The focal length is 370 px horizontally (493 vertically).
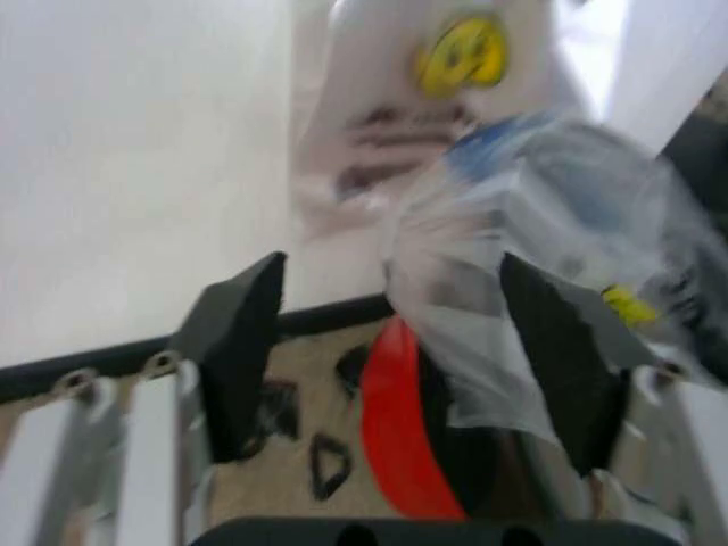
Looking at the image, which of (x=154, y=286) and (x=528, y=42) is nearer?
(x=528, y=42)

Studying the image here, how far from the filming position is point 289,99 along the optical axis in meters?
0.33

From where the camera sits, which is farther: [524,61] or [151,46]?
[524,61]

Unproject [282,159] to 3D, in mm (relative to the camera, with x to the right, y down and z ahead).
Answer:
(-80, -90, 375)

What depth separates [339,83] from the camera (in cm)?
31.4

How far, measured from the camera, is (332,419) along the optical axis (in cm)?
54.1

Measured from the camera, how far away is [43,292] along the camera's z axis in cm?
37.8

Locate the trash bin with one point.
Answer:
(415,425)

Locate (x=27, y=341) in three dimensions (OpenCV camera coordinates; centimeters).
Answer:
(-37.5, 5.3, 41.1)

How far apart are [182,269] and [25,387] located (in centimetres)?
23.3

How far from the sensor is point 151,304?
439 millimetres

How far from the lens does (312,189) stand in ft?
1.31

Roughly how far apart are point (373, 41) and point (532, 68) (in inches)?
5.92

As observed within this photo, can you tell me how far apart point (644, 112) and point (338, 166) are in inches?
18.35

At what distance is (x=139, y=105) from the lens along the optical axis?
0.30 m

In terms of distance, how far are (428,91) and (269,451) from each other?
391 millimetres

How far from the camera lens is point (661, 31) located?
1.454 feet

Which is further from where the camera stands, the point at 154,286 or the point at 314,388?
the point at 314,388
